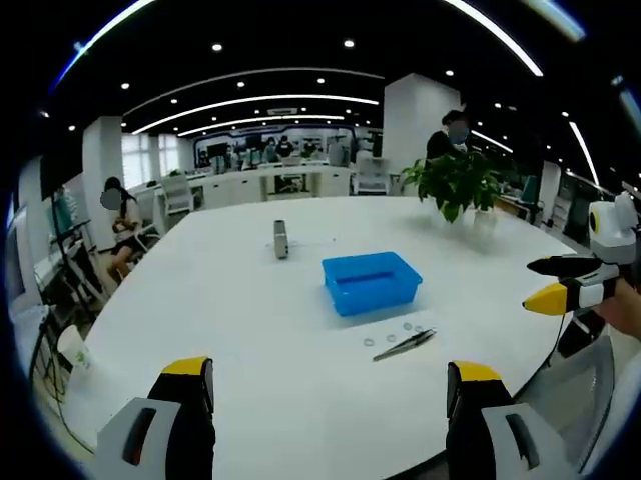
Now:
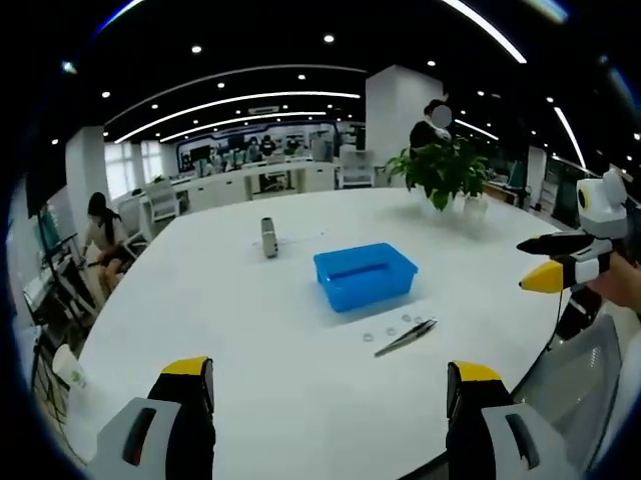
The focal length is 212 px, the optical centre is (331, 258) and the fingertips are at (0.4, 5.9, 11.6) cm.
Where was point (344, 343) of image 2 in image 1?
[346, 347]
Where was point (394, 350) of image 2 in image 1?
[392, 356]
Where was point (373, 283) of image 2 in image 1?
[378, 290]
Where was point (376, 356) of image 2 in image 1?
[374, 360]
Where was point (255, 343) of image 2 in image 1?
[260, 341]
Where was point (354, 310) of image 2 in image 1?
[358, 315]
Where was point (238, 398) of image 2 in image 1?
[240, 393]
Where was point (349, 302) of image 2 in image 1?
[353, 307]
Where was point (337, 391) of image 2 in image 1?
[335, 391]
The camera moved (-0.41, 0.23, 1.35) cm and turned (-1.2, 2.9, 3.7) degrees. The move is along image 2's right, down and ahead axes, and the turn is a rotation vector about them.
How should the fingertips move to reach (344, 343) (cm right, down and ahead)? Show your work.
Same point in image 1: (346, 347)
Lens distortion: small
Corrected for the turn = (346, 347) rotated by (1.2, -2.9, -3.7) degrees = (341, 341)
Parallax in x = 341 − 344 = -3 px, too small to triangulate
Estimated depth ≈ 29.2 cm
Right of the camera ≈ 1.8 cm
Down from the camera ≈ 12.4 cm
From the fingertips = (right, down, depth) − fingertips = (1.8, 12.4, 29.2) − (0.4, 5.9, 11.6) = (1.4, 6.5, 17.6) cm
Between the fingers? no
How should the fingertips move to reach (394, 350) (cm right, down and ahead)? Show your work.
Same point in image 1: (392, 356)
Lens distortion: too large to triangulate
Estimated depth ≈ 27.4 cm
Right of the camera ≈ 9.0 cm
Down from the camera ≈ 13.3 cm
From the fingertips = (right, down, depth) − fingertips = (9.0, 13.3, 27.4) − (0.4, 5.9, 11.6) = (8.6, 7.4, 15.8) cm
Between the fingers? no
